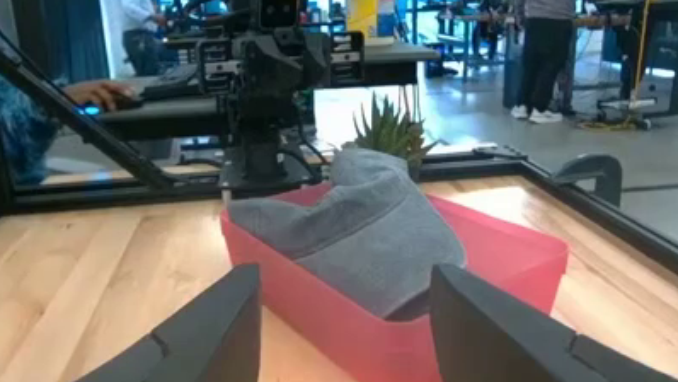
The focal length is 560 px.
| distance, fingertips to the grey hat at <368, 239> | 320 mm. |
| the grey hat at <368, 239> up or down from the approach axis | Down. |
